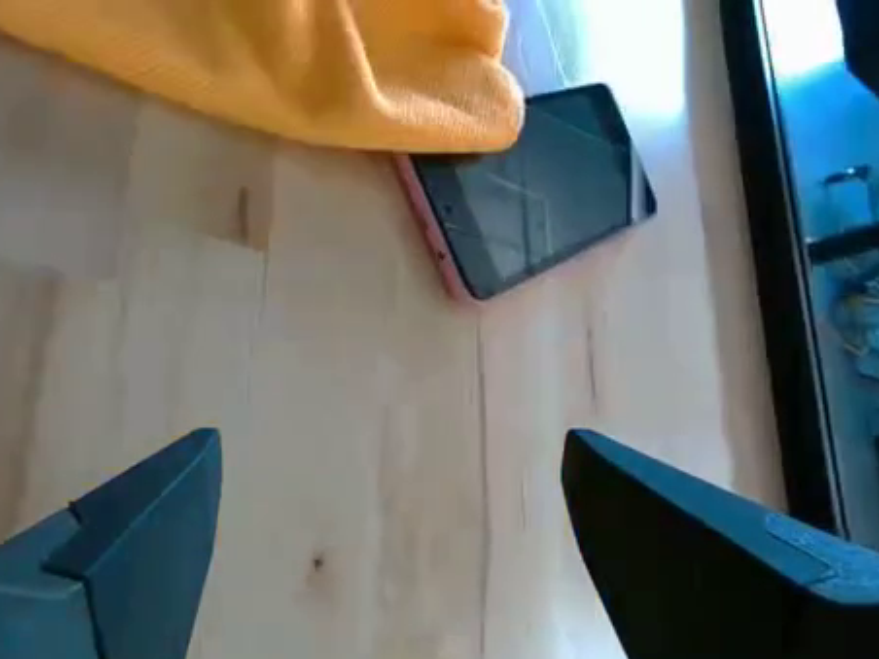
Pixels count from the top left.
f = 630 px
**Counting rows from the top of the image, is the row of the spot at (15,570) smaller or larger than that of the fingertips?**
Larger

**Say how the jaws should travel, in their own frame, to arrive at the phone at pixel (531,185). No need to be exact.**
Right 3 in, then up 1 in, then forward 7 in

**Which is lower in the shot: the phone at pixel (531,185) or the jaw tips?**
The jaw tips

